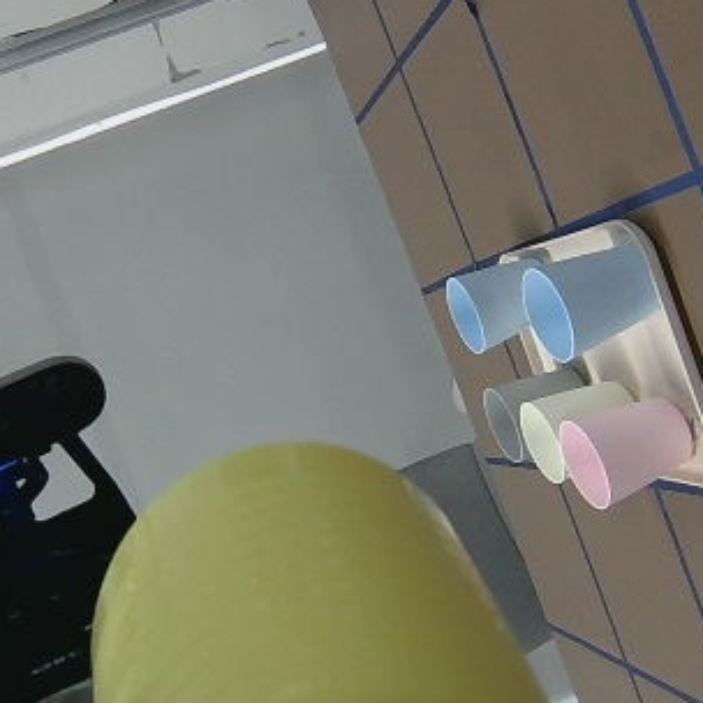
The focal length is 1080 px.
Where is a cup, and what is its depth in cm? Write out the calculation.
Position in the image: (625, 449)
Endpoints: (569, 471), (689, 423)
Span in the image = √((689 - 569)² + (471 - 423)²) = 129 px
Actual span ≈ 10.3 cm
Distance = focal length · actual span / span in the image = 1080 · 10.3 / 129 = 86.2 cm
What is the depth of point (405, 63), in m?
1.15
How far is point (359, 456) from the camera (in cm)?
18.1
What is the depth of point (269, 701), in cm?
12.5
